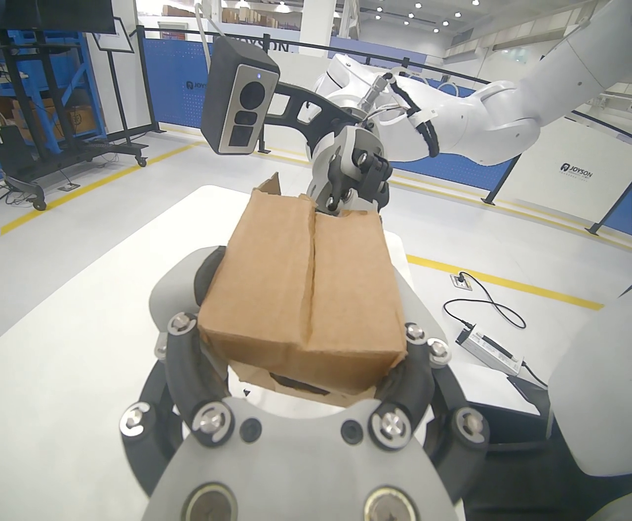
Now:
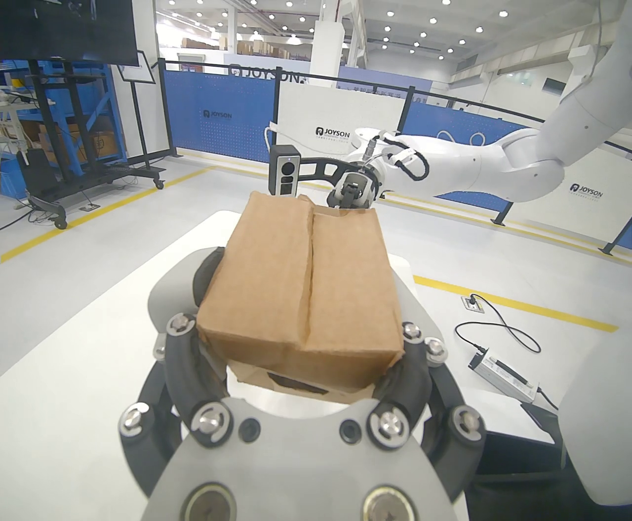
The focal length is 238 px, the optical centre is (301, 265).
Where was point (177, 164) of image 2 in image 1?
[159, 139]
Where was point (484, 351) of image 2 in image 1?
[471, 327]
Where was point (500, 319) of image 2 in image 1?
[487, 297]
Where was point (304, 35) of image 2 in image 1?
[293, 2]
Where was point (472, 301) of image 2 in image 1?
[460, 279]
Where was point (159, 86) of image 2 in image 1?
[138, 56]
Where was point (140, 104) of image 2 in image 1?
[118, 75]
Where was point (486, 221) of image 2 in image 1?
[477, 200]
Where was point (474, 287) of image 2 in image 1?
[463, 265]
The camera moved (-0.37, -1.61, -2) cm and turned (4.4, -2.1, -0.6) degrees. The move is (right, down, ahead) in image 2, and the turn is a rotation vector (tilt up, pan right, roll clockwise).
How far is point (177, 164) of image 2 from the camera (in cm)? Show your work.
In image 1: (159, 139)
Lens distortion: small
Without the rotation = (159, 139) rotated by (-4.4, 2.1, 0.6) degrees = (177, 162)
Disparity in y = 162 - 164 = -2 px, too small to triangulate
Estimated depth ~ 309.1 cm
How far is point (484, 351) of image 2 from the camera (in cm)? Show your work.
In image 1: (471, 327)
Lens distortion: too large to triangulate
Estimated depth ~ 114.6 cm
